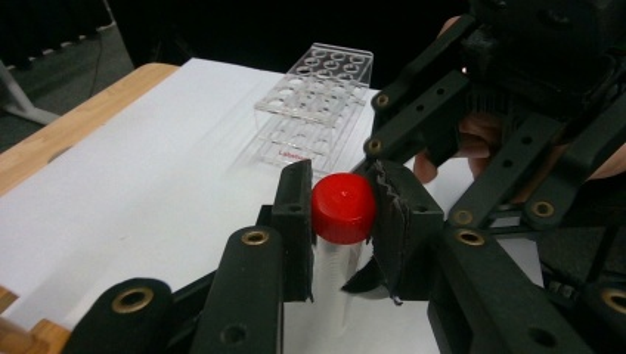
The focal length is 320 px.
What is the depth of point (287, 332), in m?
0.230
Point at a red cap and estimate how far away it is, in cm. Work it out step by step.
Position in the image: (341, 198)
Opposite edges: (343, 173), (343, 244)
Size in pixels = 244 - 173 = 71 px
Real size ≈ 2.1 cm
Distance = focal length · real size / size in pixels = 320 · 2.1 / 71 = 9.5 cm
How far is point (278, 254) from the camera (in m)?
0.064
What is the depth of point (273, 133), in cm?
39.2
